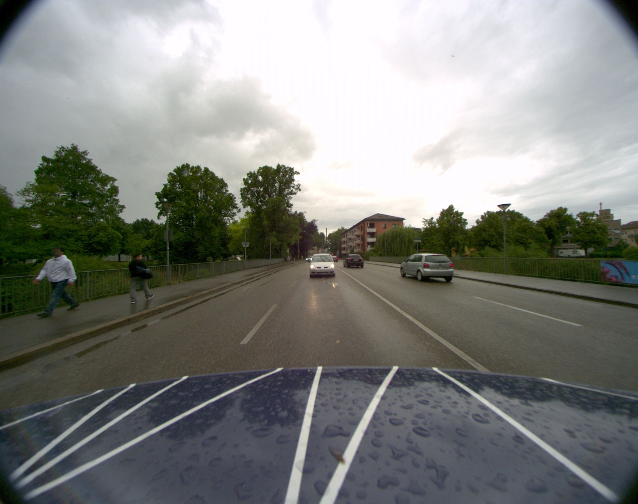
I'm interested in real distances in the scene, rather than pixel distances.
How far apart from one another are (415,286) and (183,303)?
970 cm

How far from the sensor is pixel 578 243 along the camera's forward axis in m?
58.9

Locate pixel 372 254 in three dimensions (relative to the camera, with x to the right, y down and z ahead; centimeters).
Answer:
(1171, -3, 5061)

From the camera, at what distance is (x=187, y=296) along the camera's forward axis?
8997 mm

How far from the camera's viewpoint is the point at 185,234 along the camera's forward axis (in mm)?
41522

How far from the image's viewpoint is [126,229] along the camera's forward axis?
66.2 meters

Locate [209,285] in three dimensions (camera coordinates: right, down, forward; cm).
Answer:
(-582, 164, 1177)

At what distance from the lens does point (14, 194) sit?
39.7m

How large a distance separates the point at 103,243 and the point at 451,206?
75997mm

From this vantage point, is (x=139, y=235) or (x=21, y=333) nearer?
(x=21, y=333)

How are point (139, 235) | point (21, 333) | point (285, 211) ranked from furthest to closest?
point (139, 235), point (285, 211), point (21, 333)

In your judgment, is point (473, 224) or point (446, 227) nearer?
point (446, 227)

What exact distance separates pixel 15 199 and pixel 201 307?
61276 mm

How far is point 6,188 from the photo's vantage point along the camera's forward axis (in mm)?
38932

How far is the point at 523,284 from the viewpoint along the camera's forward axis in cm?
1028

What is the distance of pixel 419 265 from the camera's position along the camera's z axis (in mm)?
11521

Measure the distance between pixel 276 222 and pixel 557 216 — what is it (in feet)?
228

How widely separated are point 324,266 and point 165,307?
8.98 m

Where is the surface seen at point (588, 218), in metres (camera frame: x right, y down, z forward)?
(69.16, -9.25, 57.73)

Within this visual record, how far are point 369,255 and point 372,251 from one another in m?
1.18

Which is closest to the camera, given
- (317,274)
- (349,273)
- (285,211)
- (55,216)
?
(317,274)

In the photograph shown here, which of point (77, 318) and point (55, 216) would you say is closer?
point (77, 318)

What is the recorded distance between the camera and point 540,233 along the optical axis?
54.3 meters
